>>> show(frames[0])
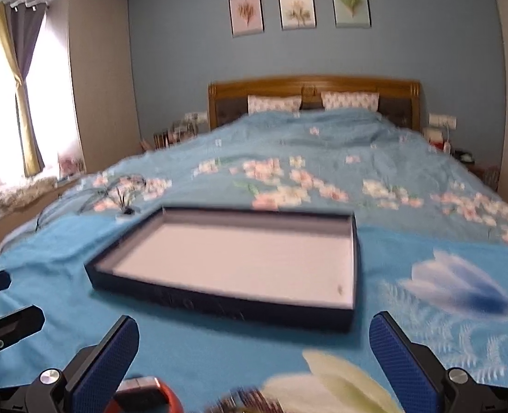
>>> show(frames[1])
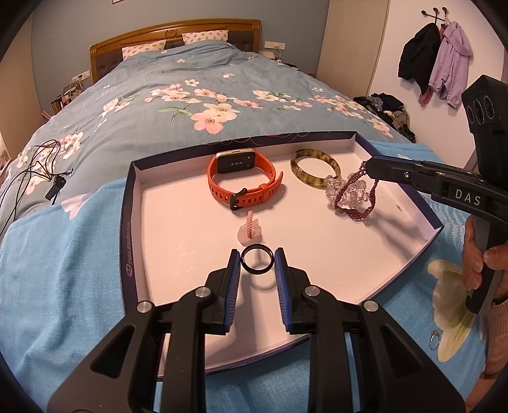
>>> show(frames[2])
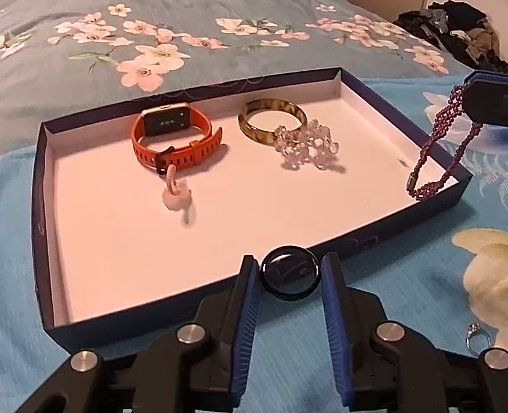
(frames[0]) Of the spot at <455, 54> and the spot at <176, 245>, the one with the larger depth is the spot at <455, 54>.
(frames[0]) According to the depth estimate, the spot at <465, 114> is one hundred seventy-nine centimetres from the camera.
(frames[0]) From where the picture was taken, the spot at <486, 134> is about one hundred seventy-seven centimetres away.
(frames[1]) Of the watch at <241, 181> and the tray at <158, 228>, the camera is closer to the tray.
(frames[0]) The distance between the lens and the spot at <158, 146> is two hundred fifty-two centimetres.
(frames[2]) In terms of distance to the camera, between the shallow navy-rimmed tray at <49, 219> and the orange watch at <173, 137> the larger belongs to the orange watch.
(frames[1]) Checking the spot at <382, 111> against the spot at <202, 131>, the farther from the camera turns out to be the spot at <382, 111>.
